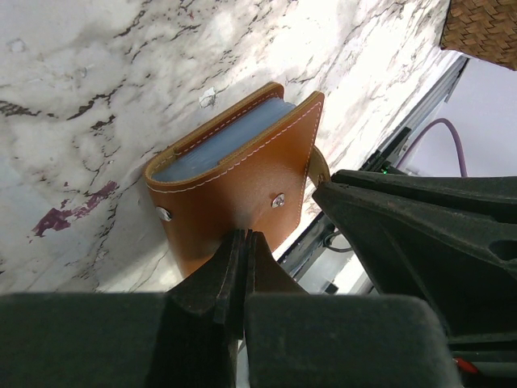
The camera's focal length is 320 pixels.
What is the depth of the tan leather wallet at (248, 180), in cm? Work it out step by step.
Actual size ≈ 7.7 cm
Edges: (166, 233), (314, 138)
Apparent size = sqrt((314 - 166)^2 + (233 - 138)^2) = 176 px
Distance = focal length * actual size / apparent size = 320 * 7.7 / 176 = 14.0 cm
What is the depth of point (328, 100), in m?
0.194
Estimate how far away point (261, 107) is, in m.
0.129
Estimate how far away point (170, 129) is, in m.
0.105
